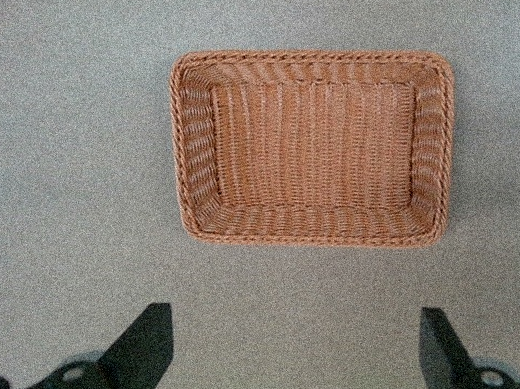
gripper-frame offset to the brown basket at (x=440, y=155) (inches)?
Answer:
right by 6.1 inches, then up by 1.9 inches, then forward by 14.3 inches
